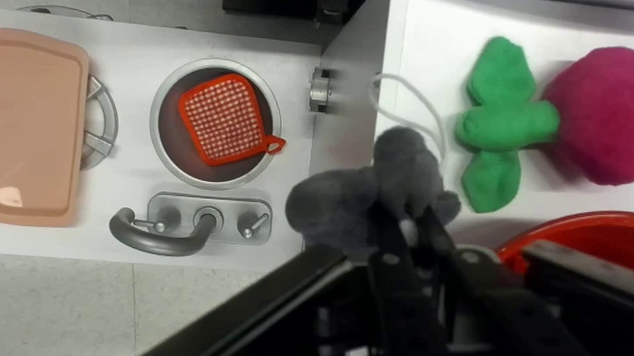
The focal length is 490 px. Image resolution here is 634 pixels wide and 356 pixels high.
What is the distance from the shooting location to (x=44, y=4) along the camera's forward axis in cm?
101.3

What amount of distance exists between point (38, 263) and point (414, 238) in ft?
3.805

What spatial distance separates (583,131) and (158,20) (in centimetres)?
97.7

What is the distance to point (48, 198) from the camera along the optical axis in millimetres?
591

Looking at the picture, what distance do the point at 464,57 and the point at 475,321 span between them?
6.58 inches

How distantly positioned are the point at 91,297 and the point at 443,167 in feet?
3.529

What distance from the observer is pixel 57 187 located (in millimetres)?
590

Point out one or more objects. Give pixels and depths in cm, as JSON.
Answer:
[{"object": "bowl", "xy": [633, 231], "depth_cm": 21.1}, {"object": "sink", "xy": [171, 146], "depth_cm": 62.3}, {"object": "grey plushy", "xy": [331, 206], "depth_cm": 16.2}, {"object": "pale pink tray", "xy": [17, 126], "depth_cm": 57.7}]

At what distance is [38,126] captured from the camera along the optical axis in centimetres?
57.9

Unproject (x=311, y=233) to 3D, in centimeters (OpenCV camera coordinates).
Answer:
(-0.2, 1.9, 16.7)

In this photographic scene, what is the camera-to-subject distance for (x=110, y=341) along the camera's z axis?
112.9cm

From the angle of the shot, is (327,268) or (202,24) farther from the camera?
(202,24)

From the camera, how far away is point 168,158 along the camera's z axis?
2.027ft

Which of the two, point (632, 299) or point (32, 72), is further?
point (32, 72)

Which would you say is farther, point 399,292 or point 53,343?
point 53,343

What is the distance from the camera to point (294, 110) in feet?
2.025

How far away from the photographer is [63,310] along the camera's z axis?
3.645 feet

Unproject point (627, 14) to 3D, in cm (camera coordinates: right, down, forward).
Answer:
(15.6, -8.2, 24.5)
